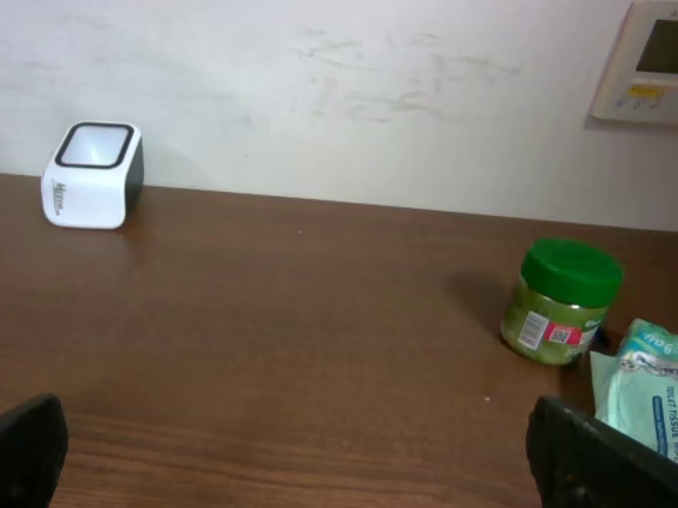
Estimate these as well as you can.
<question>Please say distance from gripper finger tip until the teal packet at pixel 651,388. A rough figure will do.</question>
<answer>0.31 meters</answer>
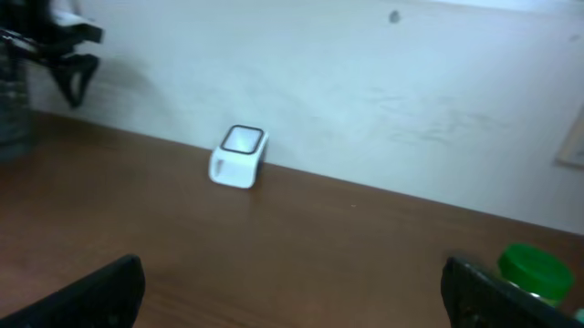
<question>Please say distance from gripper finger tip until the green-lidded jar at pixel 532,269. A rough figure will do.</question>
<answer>0.38 meters</answer>
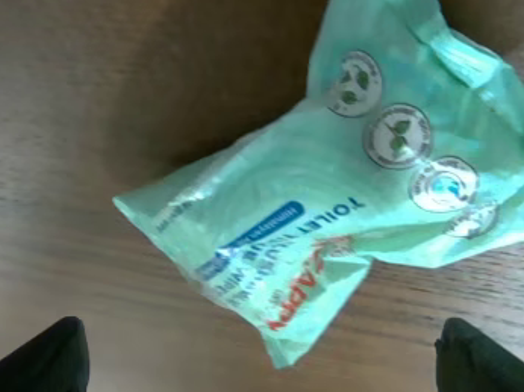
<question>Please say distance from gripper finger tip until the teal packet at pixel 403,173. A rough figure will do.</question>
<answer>0.05 meters</answer>
